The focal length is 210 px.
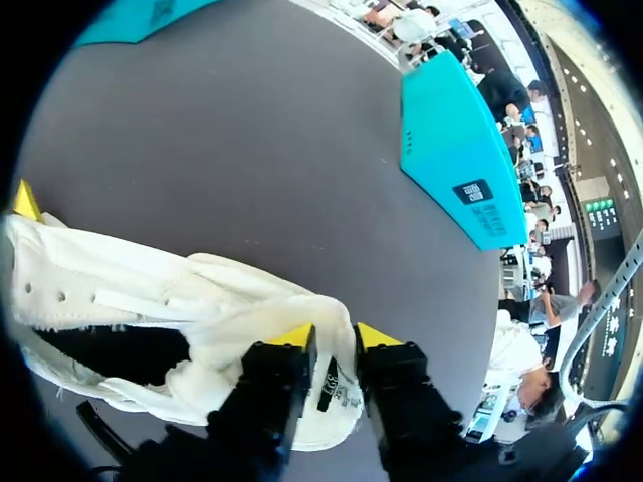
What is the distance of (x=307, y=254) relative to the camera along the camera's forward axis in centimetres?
17.5

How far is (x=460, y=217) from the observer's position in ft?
1.12

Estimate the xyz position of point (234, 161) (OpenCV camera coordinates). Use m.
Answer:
(-0.080, -0.068, 0.145)

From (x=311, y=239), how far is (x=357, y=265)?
5.4 centimetres

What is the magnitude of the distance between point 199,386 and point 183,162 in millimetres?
157

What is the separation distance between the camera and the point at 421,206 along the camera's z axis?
0.29 meters

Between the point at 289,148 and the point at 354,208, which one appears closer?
the point at 289,148

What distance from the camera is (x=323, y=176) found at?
0.632ft

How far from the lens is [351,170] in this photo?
21.5cm

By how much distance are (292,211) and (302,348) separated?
11.5 centimetres

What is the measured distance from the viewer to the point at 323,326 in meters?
0.12

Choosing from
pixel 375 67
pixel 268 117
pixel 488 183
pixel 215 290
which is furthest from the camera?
pixel 375 67

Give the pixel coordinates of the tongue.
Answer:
(330,394)

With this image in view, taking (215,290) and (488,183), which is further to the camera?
(488,183)

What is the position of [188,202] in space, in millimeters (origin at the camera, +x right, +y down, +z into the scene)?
(-105, -32, 122)

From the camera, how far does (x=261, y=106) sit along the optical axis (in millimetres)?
160

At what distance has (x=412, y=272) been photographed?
0.840 feet

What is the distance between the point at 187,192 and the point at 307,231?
10.4 cm
